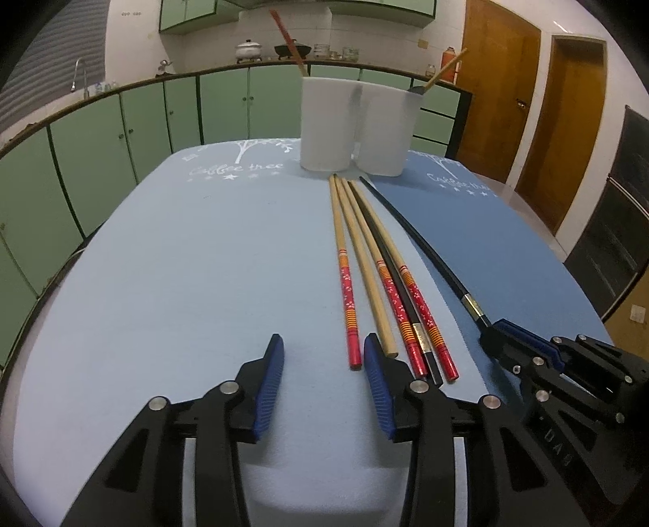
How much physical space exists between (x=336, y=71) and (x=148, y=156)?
1.417 meters

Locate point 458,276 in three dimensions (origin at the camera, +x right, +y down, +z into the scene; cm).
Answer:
(10.9, 0.1, 18.1)

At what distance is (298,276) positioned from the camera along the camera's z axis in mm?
167

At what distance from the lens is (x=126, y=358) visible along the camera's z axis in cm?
10.8

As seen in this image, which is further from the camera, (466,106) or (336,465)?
(466,106)

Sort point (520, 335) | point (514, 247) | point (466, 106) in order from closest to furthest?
point (520, 335), point (514, 247), point (466, 106)

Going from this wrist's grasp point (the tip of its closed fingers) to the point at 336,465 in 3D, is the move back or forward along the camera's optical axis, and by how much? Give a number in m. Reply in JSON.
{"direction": "back", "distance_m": 0.044}

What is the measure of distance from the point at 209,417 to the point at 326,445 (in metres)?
0.059

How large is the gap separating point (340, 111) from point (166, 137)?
1769 mm

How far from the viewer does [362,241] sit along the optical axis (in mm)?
197

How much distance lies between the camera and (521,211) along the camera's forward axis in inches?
64.92

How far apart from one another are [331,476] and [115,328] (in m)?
0.157

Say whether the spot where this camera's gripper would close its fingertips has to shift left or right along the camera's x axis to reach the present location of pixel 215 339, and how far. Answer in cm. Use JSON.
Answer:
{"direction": "left", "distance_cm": 6.1}

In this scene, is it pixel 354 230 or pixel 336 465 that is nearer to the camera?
pixel 336 465

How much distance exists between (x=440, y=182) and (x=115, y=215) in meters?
0.444

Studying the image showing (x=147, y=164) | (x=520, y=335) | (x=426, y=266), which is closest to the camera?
(x=520, y=335)

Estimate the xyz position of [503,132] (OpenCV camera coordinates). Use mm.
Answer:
(1851, -1478, 1742)

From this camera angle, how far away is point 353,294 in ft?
0.526

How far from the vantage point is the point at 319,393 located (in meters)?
0.112

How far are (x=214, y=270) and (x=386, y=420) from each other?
0.146m

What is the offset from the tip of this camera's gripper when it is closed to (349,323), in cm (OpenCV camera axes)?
(1.4, -0.7, 0.8)

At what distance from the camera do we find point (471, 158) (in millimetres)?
2061

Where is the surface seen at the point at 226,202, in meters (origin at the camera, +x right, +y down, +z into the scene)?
(-0.100, -0.075, 0.232)

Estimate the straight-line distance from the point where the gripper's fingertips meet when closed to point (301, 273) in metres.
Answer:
0.055

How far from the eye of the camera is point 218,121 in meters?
1.659

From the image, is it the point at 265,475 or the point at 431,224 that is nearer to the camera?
the point at 265,475

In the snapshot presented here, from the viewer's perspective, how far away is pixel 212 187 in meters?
0.256
